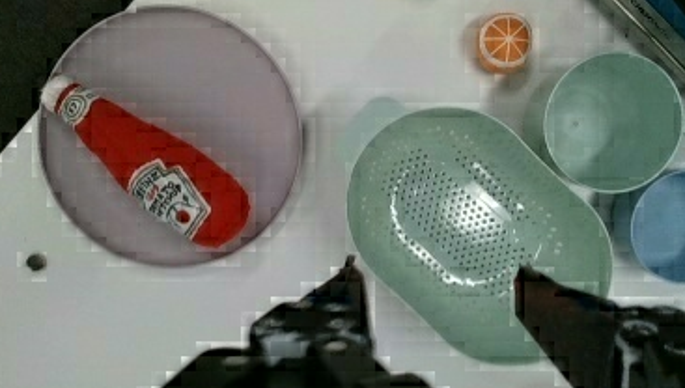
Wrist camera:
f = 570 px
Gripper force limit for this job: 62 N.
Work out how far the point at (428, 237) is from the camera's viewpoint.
Approx. 53.3 cm
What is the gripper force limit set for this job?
The gripper force limit is 62 N.
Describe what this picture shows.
A gripper is over a white surface holding a red ketchup bottle on a round plate, a green strainer, a small orange slice toy, and green and blue round containers.
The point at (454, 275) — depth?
Approx. 53.3 cm
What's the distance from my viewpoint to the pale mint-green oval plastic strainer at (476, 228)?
Approx. 53.1 cm
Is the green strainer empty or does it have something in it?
The green strainer is empty.
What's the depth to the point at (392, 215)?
Approx. 53.0 cm
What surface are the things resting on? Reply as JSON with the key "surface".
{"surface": "white tabletop"}
